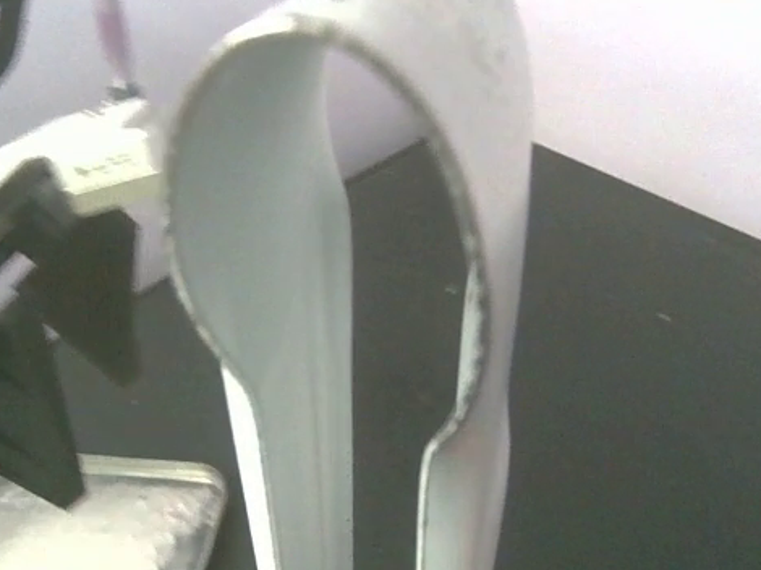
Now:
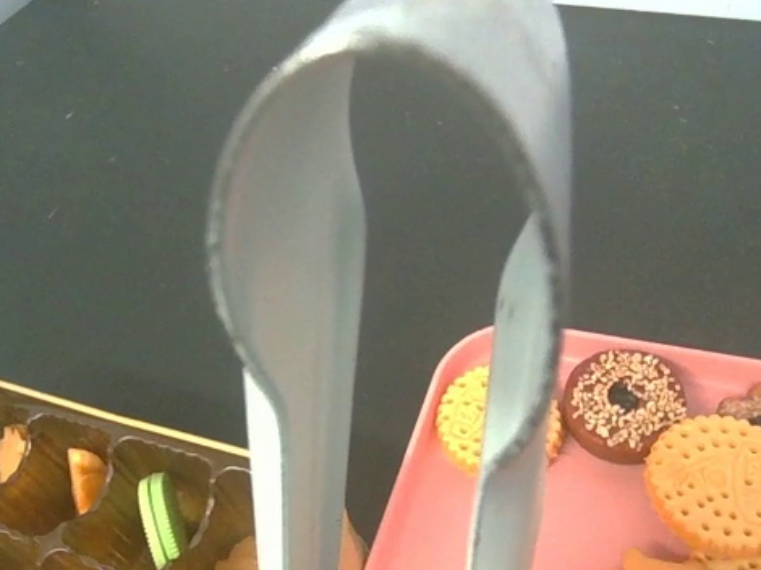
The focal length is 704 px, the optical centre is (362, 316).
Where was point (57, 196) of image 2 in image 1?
[432, 379]
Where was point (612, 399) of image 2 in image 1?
out of view
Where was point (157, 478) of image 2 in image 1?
out of view
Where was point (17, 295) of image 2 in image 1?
[386, 476]
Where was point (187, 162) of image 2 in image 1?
[561, 392]
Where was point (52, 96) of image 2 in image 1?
[434, 260]
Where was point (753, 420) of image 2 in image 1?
out of view
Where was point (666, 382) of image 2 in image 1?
out of view
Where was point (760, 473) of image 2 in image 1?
out of view
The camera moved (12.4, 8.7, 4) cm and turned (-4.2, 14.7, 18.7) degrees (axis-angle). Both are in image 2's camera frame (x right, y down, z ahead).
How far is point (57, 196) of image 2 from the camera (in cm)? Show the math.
In image 1: (432, 379)
Lens distortion: small
Corrected for the turn = (432, 379) rotated by (4.2, -14.7, -18.7) degrees = (262, 332)
Parallax in x = 262 - 57 = 205 px
Pixels from centre = 262 - 362 = -100 px
Depth = (focal length · move right - pixels from centre · move ahead) / parallax = (704 · 12.4 - (-100) · 4) / 205 = (8729.6 - (-400)) / 205 = 9129.6 / 205 = 44.5 cm
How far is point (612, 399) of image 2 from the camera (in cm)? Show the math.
In image 1: out of view, so can't triangulate
Depth by eye ≈ 25.8 cm
